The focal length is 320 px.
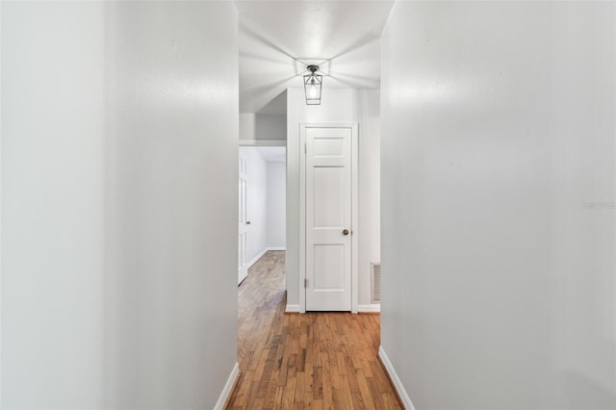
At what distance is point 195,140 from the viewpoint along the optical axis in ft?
4.71

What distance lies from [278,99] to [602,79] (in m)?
3.61

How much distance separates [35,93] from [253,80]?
3018 millimetres

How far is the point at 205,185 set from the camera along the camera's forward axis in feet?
5.16

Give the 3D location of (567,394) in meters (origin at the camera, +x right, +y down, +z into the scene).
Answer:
(0.56, 0.41, 0.70)

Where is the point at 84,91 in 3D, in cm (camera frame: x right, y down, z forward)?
(-50, -25, 73)

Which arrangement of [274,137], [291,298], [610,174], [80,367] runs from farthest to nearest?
[274,137]
[291,298]
[80,367]
[610,174]

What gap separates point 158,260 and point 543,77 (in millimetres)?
1212

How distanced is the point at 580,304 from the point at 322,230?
9.79 ft

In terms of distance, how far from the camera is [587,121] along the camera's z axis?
65cm

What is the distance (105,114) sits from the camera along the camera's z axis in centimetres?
80

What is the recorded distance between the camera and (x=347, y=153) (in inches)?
143

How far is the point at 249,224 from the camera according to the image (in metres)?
6.63

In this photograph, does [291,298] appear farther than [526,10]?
Yes

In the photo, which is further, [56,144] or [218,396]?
[218,396]

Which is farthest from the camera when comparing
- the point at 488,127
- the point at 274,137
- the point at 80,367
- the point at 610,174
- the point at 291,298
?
the point at 274,137

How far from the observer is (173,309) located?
3.97 ft

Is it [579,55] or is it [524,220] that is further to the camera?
[524,220]

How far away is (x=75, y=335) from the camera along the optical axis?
0.70 metres

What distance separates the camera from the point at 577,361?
677 mm

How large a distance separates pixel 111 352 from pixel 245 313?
9.66ft

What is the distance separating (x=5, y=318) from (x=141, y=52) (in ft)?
2.56

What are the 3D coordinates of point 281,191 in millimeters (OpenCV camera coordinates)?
(-769, -405, 9367)
